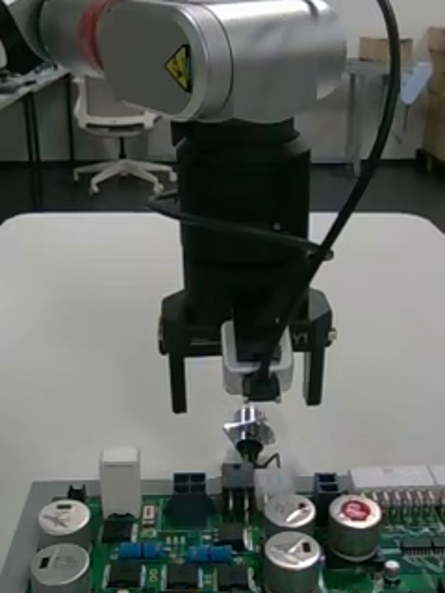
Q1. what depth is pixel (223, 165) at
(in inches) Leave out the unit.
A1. 17.5

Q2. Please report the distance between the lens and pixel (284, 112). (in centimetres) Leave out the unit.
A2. 44.7

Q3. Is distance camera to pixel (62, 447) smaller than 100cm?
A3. yes

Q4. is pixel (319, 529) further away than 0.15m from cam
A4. yes

